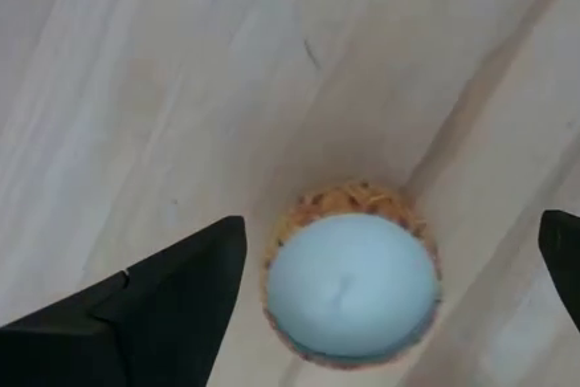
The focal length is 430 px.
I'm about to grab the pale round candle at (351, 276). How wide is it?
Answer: 6 cm
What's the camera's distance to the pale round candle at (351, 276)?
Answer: 14 cm
